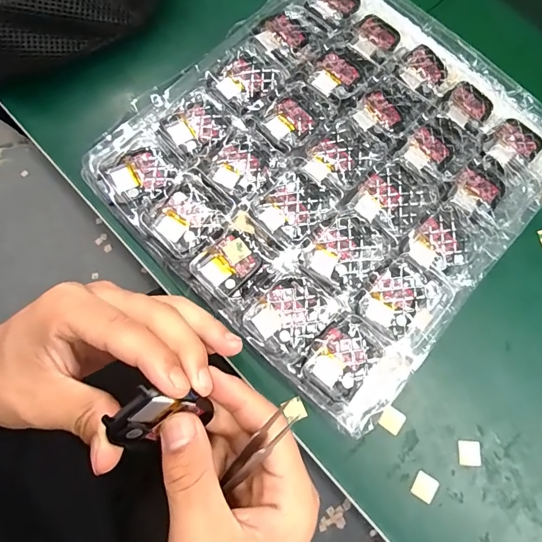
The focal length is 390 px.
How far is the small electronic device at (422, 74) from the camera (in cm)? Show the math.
Endpoints: (404, 55), (438, 90)
Physical span ≈ 4.0 cm
Span in the image = sqrt((438 - 404)^2 + (90 - 55)^2) = 49 px
Depth = focal length * physical span / span in the image = 390 * 4.0 / 49 = 31.8 cm
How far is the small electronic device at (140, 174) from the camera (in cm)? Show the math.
Endpoints: (104, 174), (176, 174)
Physical span ≈ 5.3 cm
Span in the image = 176 - 104 = 72 px
Depth = focal length * physical span / span in the image = 390 * 5.3 / 72 = 28.7 cm
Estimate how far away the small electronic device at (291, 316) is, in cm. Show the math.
Endpoints: (312, 281), (255, 345)
Physical span ≈ 5.8 cm
Span in the image = sqrt((312 - 255)^2 + (345 - 281)^2) = 86 px
Depth = focal length * physical span / span in the image = 390 * 5.8 / 86 = 26.3 cm
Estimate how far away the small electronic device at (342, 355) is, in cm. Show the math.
Endpoints: (365, 328), (318, 388)
Physical span ≈ 5.0 cm
Span in the image = sqrt((365 - 318)^2 + (388 - 328)^2) = 76 px
Depth = focal length * physical span / span in the image = 390 * 5.0 / 76 = 25.7 cm
